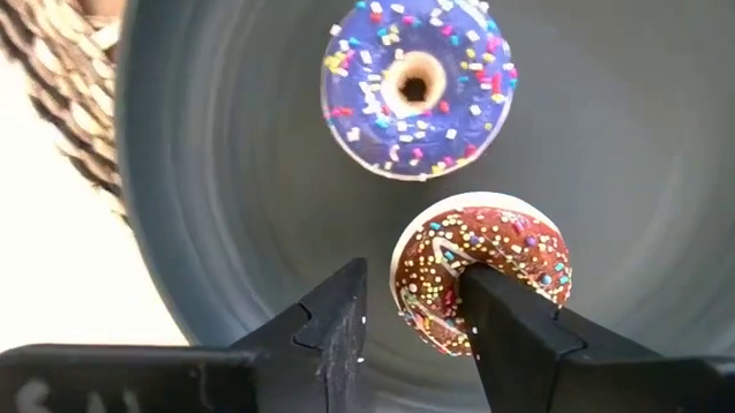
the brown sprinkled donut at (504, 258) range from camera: 8.9 centimeters
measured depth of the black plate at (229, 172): 10.1 centimeters
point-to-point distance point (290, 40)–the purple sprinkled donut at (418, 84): 3.6 centimeters
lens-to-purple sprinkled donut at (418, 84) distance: 9.2 centimeters
